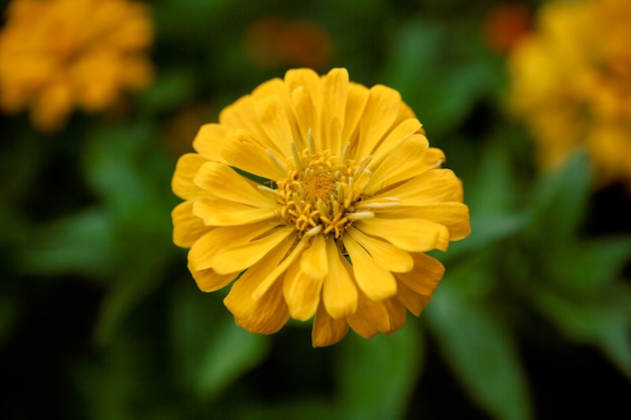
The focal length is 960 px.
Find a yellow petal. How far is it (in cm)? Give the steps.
Location: (259, 305)
Edges: (251, 330), (281, 243)
Span in pixels = √((281 − 251)² + (330 − 243)²) = 92 px
Physical span ≈ 2.2 cm
Depth = focal length × physical span ÷ span in pixels = 960 × 2.2 ÷ 92 = 23.0 cm
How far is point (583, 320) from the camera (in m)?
0.328
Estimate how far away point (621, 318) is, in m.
0.333
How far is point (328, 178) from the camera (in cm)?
25.0
